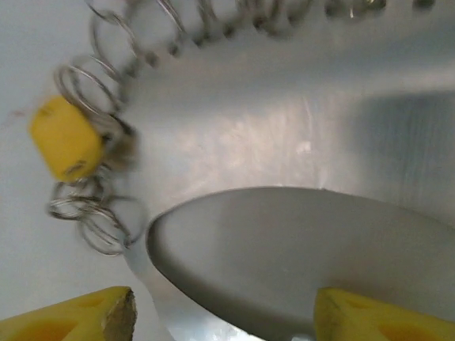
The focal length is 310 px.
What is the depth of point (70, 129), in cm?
11.1
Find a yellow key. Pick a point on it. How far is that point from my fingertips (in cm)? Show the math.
Where the fingertips would meet: at (224, 301), depth ≈ 9.4 cm
Yellow key: at (65, 139), depth ≈ 11.2 cm
Ahead = object depth − fingertip depth = 11.2 − 9.4 = 1.8 cm
Right of the fingertips ≈ -5.7 cm
Down from the fingertips ≈ -5.2 cm
Straight-line distance = √(ahead² + right² + down²) = √(1.8² + (-5.7)² + (-5.2)²) = 7.9 cm
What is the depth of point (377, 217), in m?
0.087
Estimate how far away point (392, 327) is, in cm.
7.2
